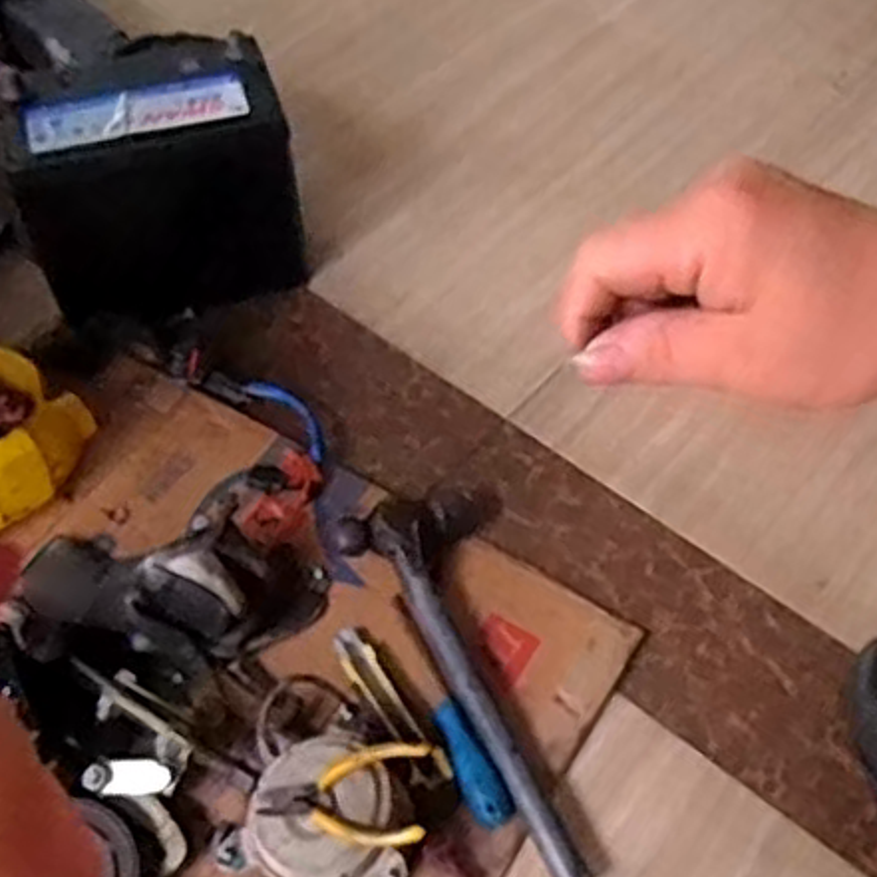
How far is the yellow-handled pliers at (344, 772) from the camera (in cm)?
71.0
